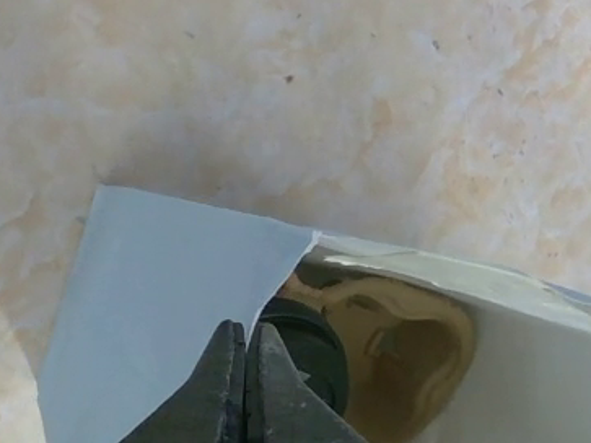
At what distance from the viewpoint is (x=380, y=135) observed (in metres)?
0.436

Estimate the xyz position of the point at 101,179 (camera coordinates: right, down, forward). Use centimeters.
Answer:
(-10.4, -2.2, 37.1)

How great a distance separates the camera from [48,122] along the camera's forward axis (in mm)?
358

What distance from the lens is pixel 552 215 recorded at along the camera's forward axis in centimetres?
49.2

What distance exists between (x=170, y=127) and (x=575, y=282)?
0.305 m

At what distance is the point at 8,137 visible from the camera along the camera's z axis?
0.351m

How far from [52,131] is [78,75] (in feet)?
0.105

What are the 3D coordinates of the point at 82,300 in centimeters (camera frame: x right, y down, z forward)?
(-10.7, 3.9, 34.3)

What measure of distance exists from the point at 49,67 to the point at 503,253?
1.011ft

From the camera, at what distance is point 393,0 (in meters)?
0.434

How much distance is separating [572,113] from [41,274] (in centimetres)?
36.1

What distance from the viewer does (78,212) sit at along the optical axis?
0.367 m

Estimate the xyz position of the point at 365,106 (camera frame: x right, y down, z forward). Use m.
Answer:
(0.041, -0.069, 0.431)

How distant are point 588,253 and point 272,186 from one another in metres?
0.243

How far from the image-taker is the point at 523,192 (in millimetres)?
482

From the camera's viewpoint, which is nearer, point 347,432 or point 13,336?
point 347,432

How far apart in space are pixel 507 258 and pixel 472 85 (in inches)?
4.58

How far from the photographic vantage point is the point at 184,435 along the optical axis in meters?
0.086

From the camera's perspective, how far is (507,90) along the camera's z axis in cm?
47.1
